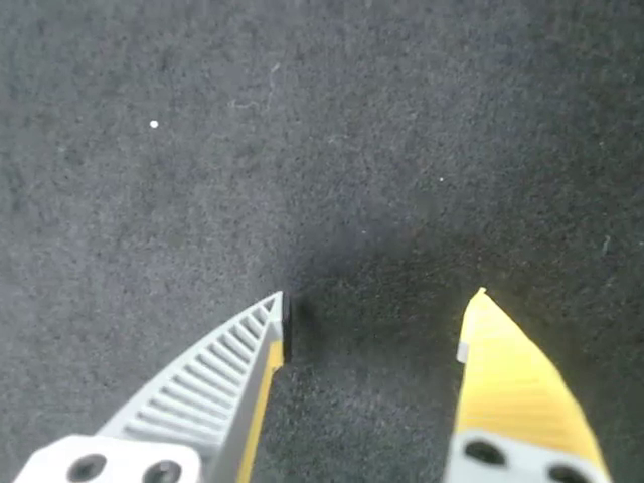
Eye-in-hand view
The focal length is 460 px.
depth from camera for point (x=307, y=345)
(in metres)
Looks like 0.133 metres.
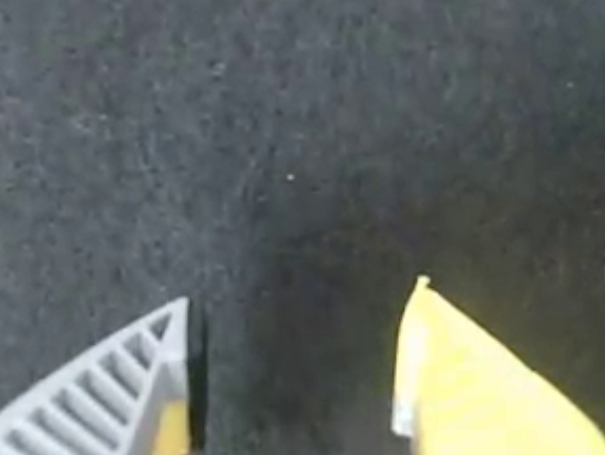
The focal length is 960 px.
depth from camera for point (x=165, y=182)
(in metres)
Looks like 0.136 metres.
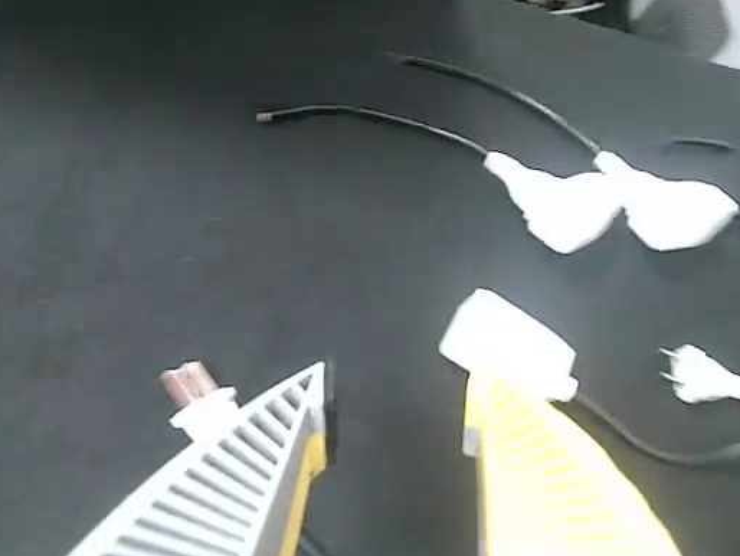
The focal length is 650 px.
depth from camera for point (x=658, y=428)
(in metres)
Looks like 0.292 metres.
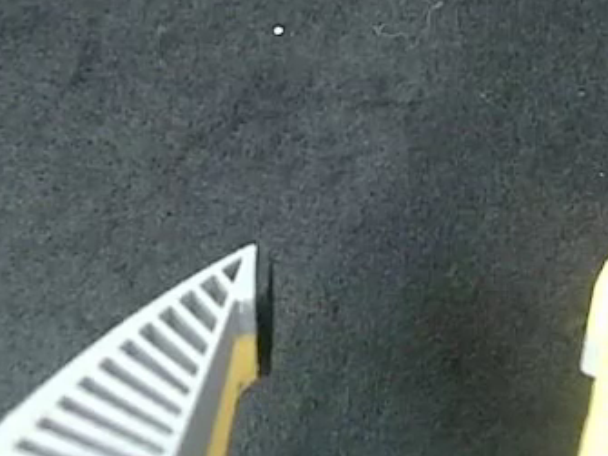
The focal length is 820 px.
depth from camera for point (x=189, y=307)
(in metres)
Looks like 0.120 metres.
